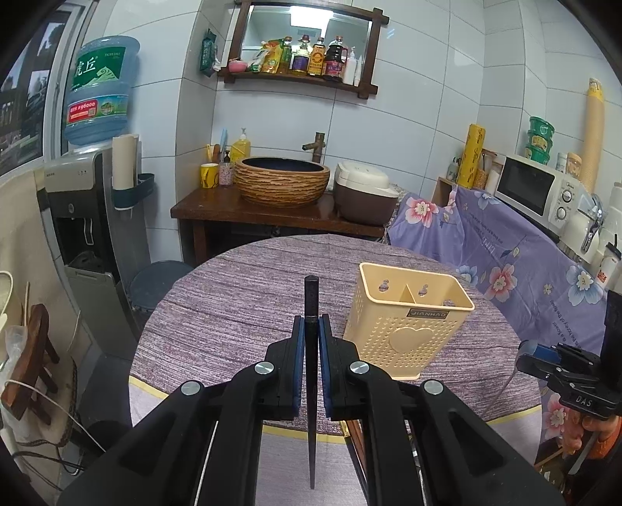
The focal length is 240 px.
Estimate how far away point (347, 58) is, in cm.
79.5
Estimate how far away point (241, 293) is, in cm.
42.9
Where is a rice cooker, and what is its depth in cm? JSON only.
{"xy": [364, 195], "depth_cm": 75.1}
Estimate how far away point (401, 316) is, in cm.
23.4
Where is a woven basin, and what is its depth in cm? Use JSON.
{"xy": [282, 181], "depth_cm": 76.4}
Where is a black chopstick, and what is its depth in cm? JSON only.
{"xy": [311, 374], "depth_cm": 11.9}
